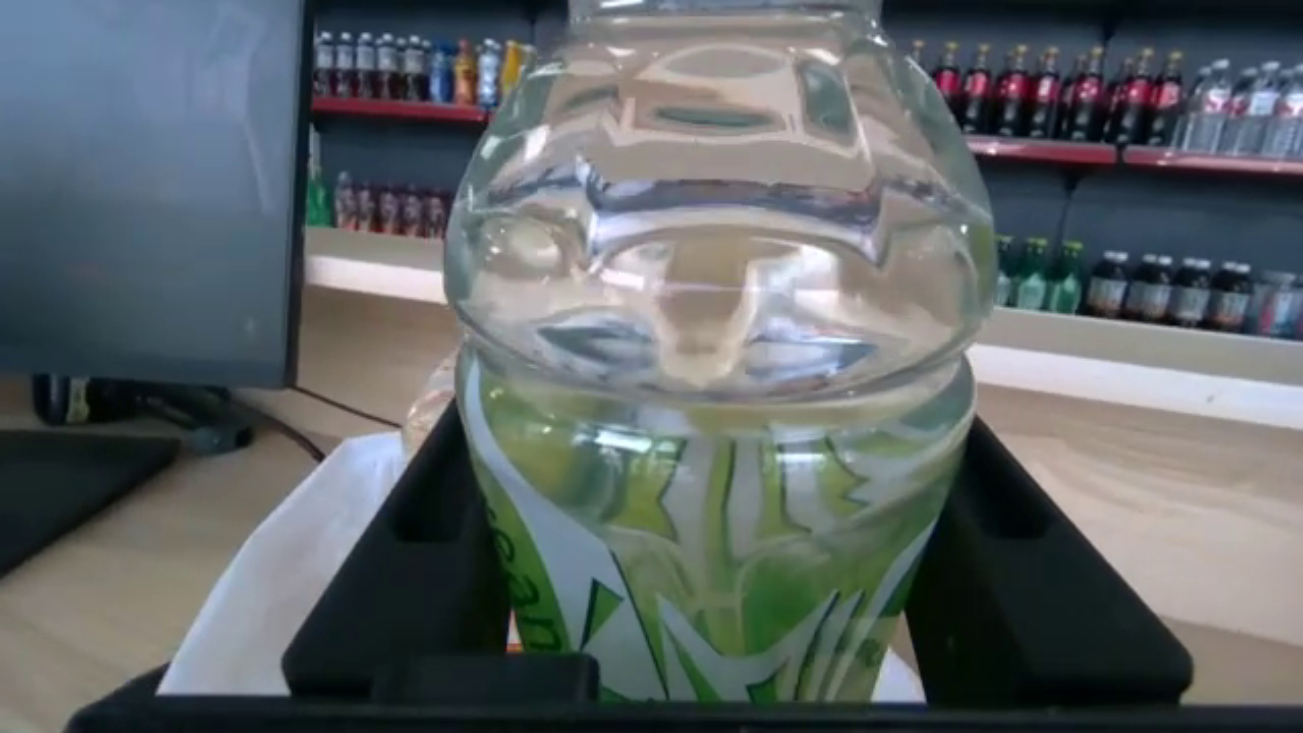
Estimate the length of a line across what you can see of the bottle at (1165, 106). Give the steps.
Physical size: about 19.0 cm
Opposite edges: (1159, 144), (1174, 52)
Size in the image = sqrt((1174 - 1159)^2 + (144 - 52)^2) = 93 px
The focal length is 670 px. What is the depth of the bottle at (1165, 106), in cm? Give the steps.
Depth = focal length * physical size / size in the image = 670 * 19.0 / 93 = 136.9 cm
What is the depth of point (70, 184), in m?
0.368
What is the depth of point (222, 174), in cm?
37.1
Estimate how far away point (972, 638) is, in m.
0.074
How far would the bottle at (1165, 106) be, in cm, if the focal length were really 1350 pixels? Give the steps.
Depth = focal length * physical size / size in the image = 1350 * 19.0 / 93 = 275.8 cm
